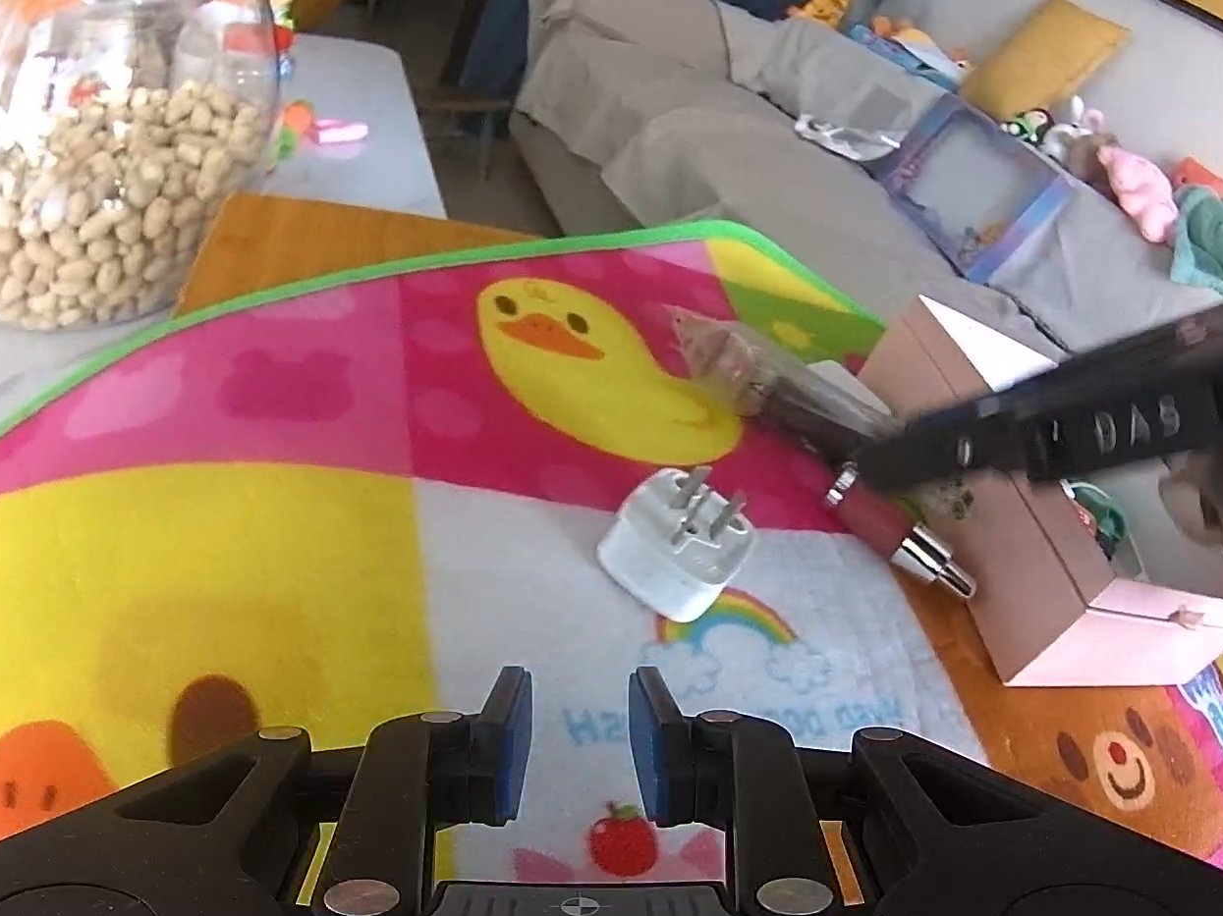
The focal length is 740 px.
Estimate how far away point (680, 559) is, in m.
0.210
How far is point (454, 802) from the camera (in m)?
0.093
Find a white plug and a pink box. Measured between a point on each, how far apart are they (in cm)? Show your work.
White plug: at (675, 547), depth ≈ 21.3 cm
Pink box: at (1057, 619), depth ≈ 23.6 cm
Gap across the image ≈ 15.9 cm
Depth gap = 23.6 - 21.3 = 2.3 cm
Straight-line distance = √(gap across the image² + depth gap²) = √(15.9² + 2.3²) = 16.1 cm
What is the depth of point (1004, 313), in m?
0.966
